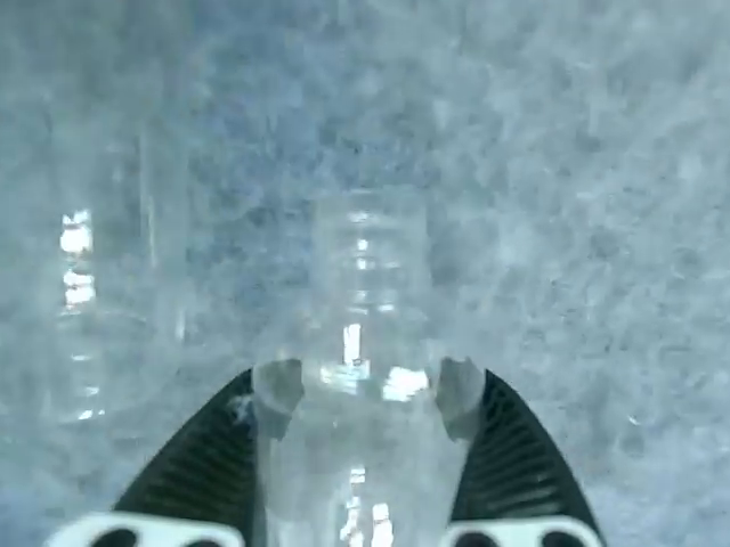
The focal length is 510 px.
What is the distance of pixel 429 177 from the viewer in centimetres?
11.5

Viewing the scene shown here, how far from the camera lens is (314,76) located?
107mm

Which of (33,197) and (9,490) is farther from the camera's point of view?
(9,490)

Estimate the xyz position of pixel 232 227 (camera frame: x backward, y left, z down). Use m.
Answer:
(-0.122, 0.035, -0.011)

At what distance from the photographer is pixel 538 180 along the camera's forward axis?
4.49 inches

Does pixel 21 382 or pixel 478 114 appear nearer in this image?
pixel 478 114

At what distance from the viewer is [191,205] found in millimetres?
121

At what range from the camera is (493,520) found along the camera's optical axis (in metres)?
0.079

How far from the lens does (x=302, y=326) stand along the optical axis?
0.422 feet

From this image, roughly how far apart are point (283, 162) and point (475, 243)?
4.8 cm

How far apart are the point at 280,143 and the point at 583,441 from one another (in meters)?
0.113

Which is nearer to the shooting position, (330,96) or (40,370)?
(330,96)

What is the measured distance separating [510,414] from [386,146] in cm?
6.2

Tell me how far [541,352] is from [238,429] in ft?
0.253

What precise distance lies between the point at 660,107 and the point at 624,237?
0.094 ft

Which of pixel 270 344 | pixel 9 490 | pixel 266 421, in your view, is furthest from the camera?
pixel 9 490

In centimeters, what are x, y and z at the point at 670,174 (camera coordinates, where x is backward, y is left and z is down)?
(-11.2, -6.3, -2.2)

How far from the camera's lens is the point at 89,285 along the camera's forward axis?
0.131 metres

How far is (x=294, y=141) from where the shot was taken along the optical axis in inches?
4.46

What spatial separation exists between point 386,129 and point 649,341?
0.084 metres

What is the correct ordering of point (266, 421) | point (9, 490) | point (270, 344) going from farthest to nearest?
point (9, 490), point (270, 344), point (266, 421)

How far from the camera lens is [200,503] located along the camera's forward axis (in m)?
0.080

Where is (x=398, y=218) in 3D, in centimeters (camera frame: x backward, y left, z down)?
(-11.8, -0.5, -1.3)
